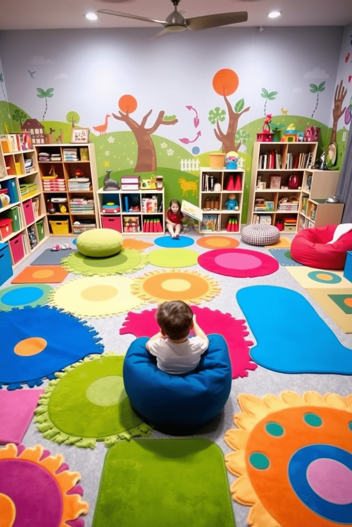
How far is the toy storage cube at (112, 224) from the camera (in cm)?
619.1
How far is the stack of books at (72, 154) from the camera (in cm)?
579.3
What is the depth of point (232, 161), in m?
5.99
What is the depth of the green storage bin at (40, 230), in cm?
598.0
